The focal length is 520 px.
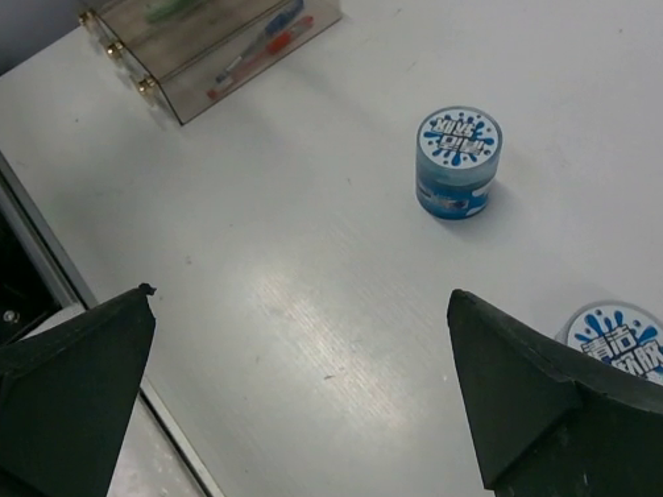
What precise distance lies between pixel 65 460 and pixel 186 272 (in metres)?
0.358

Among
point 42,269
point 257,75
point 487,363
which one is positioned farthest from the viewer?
point 257,75

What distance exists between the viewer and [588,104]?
0.475 meters

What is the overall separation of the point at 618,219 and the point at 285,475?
1.063ft

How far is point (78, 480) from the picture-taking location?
10.5cm

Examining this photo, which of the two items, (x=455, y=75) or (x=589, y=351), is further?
(x=455, y=75)

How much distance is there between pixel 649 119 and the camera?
459 millimetres

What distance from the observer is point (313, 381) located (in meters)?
0.390

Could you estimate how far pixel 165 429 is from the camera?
389mm

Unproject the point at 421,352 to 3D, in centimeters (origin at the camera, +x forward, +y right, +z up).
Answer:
(38.9, 6.7, -7.7)

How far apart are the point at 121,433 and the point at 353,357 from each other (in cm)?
27.8

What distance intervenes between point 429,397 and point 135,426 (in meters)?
0.219

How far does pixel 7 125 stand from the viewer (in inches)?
22.54

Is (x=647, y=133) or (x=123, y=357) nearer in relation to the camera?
(x=123, y=357)

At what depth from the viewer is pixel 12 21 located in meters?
0.622

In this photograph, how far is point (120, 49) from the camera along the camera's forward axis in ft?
1.764

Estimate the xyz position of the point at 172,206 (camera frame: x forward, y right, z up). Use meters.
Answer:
(0.486, -0.151, 0.040)

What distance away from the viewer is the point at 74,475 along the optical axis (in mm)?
103

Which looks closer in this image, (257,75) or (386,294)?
(386,294)

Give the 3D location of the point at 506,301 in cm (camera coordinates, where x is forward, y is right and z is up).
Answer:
(39.9, 13.4, -4.0)

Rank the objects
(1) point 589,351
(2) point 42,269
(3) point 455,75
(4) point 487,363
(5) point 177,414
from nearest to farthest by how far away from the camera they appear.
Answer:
(4) point 487,363 → (1) point 589,351 → (5) point 177,414 → (2) point 42,269 → (3) point 455,75

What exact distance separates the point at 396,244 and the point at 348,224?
0.045 meters

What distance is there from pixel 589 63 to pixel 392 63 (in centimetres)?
19.1
